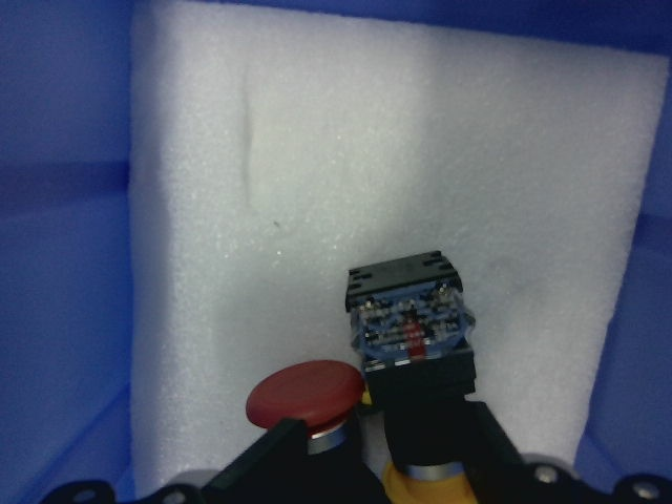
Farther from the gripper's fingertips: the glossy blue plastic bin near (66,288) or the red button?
The glossy blue plastic bin
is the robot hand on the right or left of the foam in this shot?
Right
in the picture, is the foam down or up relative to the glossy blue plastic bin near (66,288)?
Up
